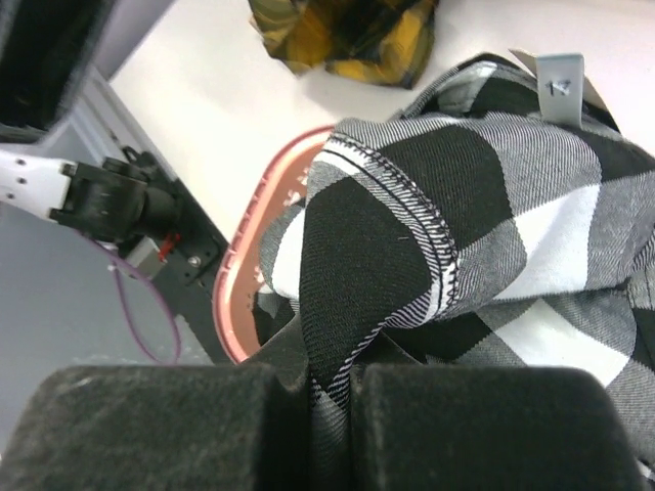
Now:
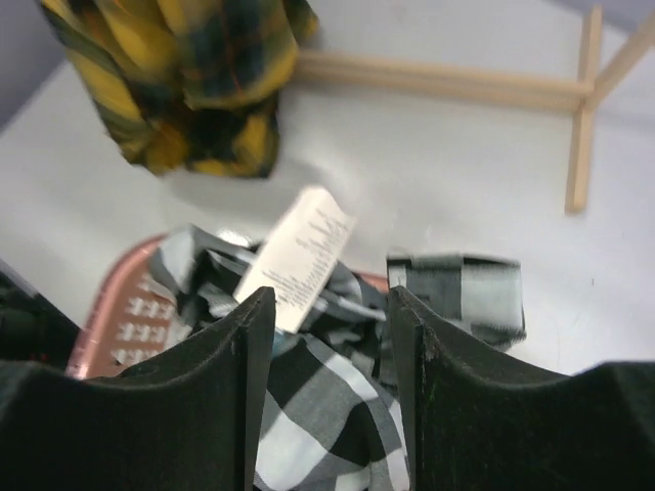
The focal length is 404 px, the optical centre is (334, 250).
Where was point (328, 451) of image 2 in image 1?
hidden
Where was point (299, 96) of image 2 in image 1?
out of view
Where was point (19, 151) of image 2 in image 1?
[174, 40]
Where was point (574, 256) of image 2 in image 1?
out of view
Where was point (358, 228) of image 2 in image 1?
hidden
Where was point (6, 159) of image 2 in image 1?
[163, 47]
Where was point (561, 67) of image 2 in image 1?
out of view
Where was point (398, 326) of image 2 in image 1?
on the gripper
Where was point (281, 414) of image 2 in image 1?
hidden
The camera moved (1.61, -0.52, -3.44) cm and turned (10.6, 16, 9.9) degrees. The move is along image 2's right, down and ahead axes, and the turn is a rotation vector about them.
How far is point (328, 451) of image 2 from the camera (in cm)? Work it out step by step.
In image 1: hidden, so can't triangulate
Depth by eye ≈ 25.5 cm
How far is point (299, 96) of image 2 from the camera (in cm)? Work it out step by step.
In image 1: out of view, so can't triangulate
Depth by eye ≈ 53.7 cm
